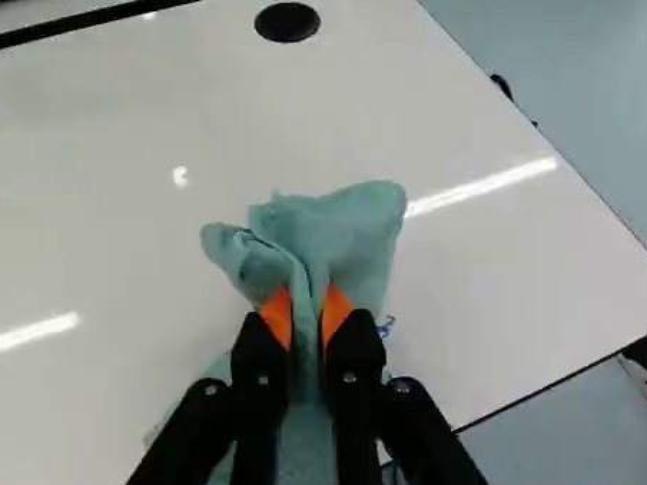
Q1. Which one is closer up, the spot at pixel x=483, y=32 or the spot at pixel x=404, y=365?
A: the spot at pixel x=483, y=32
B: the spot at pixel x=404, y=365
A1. B

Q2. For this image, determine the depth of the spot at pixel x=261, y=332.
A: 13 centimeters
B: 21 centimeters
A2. A

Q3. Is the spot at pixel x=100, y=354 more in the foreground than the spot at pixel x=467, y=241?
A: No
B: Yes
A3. B

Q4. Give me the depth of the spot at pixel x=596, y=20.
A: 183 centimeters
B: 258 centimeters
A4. A

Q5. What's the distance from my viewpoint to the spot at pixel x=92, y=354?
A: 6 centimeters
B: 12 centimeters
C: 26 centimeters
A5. C

